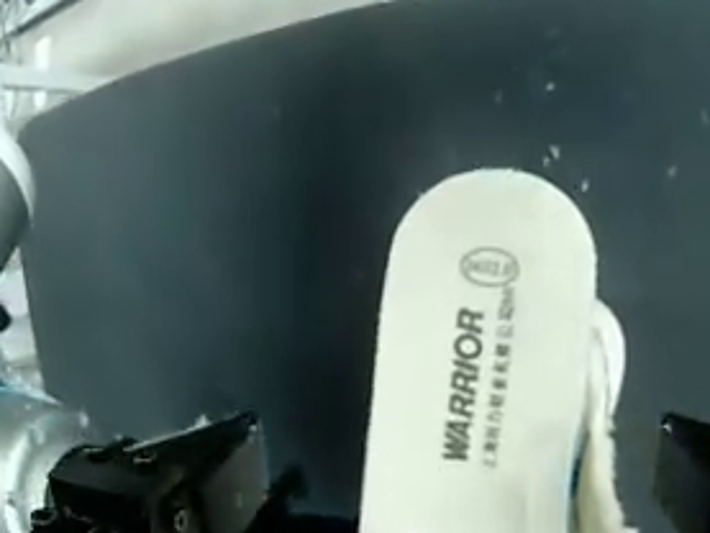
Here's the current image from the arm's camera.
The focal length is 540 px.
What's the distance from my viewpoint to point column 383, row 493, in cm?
I'd estimate 17.5 centimeters.
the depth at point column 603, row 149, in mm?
Its depth is about 260 millimeters.
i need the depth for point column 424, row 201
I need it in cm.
Roughly 16.4 centimeters from the viewpoint.
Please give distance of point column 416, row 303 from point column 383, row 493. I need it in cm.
About 6.8 centimeters.
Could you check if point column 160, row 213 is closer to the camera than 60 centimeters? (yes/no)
yes
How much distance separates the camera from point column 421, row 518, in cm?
About 17.2 centimeters from the camera.
